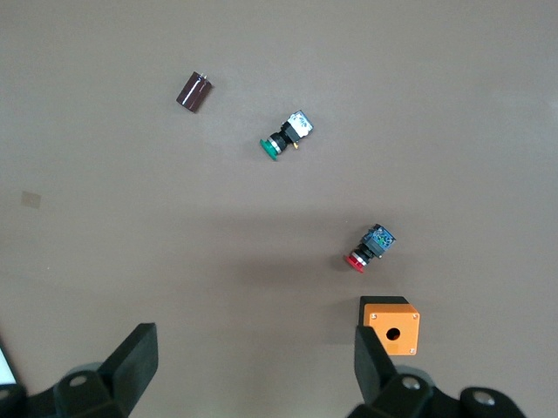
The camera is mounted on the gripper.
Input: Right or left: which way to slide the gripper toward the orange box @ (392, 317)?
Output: Right
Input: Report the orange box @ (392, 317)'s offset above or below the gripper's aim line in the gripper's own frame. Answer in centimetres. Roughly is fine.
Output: Down by 14 centimetres
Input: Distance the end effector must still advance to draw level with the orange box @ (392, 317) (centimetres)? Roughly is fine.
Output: 33 centimetres
